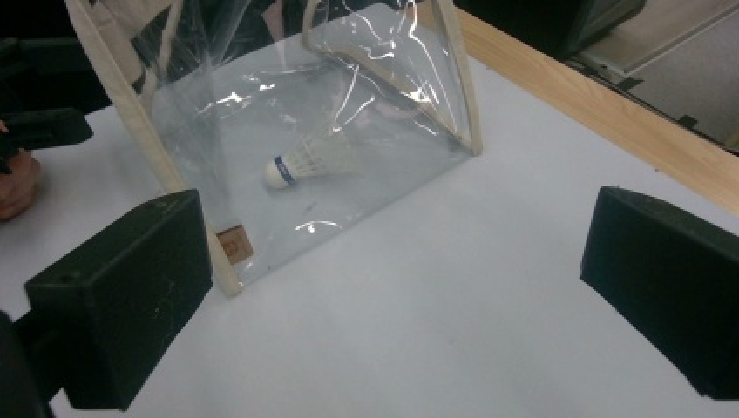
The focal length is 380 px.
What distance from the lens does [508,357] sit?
0.244 m

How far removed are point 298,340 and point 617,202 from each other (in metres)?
0.222

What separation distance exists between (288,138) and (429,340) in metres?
0.232

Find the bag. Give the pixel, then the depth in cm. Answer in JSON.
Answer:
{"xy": [288, 105], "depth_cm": 40.2}

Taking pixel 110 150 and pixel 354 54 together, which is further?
pixel 354 54

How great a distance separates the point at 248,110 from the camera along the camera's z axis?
40.0 centimetres

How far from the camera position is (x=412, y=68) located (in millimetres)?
412

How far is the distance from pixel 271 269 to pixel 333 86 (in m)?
0.223

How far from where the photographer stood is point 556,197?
0.317 meters

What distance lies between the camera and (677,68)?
1507mm

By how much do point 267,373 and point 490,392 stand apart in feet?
0.463

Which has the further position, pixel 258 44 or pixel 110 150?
pixel 258 44

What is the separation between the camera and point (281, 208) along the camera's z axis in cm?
32.1

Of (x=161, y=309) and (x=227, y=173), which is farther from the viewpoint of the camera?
(x=227, y=173)

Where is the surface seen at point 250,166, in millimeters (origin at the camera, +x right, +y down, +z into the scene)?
(-111, -39, 353)

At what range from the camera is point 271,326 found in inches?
10.29

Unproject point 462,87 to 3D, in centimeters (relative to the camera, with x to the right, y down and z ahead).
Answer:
(7.8, -10.1, 31.5)

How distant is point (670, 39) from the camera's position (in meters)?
1.625
